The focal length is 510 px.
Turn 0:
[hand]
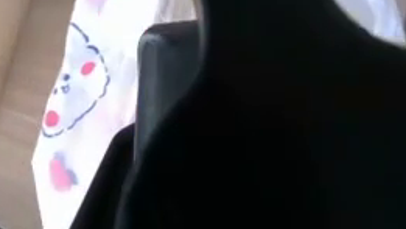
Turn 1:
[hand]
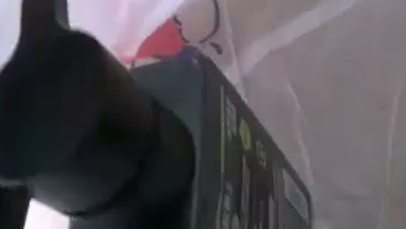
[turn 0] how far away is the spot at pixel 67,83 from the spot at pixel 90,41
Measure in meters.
0.031 m
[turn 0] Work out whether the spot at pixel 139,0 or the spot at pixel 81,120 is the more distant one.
the spot at pixel 81,120
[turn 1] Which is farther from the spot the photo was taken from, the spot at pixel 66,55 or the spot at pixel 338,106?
the spot at pixel 338,106
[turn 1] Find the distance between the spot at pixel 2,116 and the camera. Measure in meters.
0.074 m
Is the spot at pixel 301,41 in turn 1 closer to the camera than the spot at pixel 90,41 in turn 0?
yes
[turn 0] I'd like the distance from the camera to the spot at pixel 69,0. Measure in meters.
0.604 m
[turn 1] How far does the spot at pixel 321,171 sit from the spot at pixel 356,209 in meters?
0.019 m
